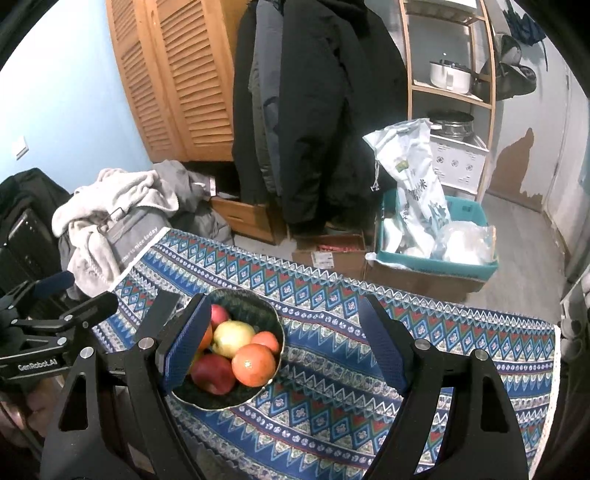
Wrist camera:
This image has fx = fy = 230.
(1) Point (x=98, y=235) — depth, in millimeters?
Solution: 479 mm, roughly.
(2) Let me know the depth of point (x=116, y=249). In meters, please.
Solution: Estimated at 0.549 m.
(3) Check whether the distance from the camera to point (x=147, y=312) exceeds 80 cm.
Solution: No.
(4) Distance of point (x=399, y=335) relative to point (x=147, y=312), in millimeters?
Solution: Around 554 mm, point to point.
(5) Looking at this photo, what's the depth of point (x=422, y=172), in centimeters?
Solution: It's about 53.0 cm away.
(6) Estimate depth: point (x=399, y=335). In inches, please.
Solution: Its depth is about 3.1 in.
